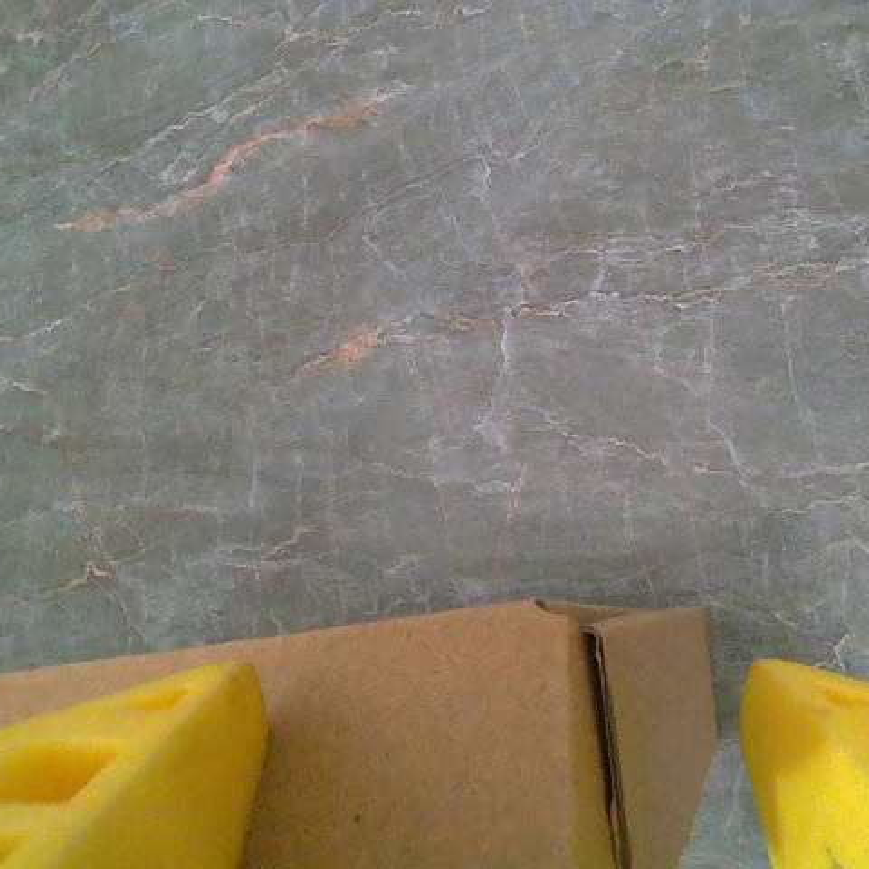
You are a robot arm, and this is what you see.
Find the left/right offset of the cardboard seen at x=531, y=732 relative to the tips of the gripper. (Unit: centimetres) right 0.4 centimeters
